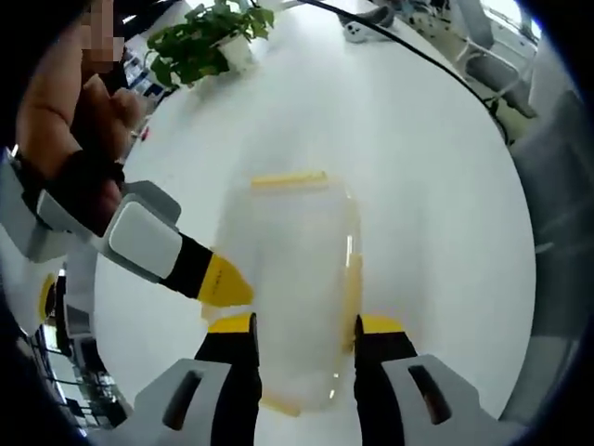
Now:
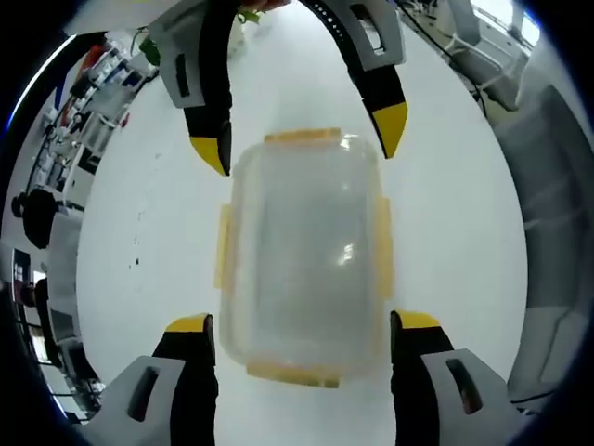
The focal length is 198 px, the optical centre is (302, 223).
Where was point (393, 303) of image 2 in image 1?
hidden
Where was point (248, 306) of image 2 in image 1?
hidden
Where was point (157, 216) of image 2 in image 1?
hidden
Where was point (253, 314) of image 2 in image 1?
hidden
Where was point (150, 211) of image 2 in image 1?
hidden
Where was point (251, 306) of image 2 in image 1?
hidden
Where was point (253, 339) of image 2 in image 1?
hidden
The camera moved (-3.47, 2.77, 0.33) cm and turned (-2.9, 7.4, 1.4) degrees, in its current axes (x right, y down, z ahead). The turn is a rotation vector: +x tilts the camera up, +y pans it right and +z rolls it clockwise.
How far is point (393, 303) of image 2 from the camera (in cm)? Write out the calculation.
Same point in image 1: hidden, so can't triangulate
Estimated depth ≈ 15.9 cm
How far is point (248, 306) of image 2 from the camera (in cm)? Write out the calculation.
Same point in image 1: hidden, so can't triangulate
Estimated depth ≈ 18.6 cm
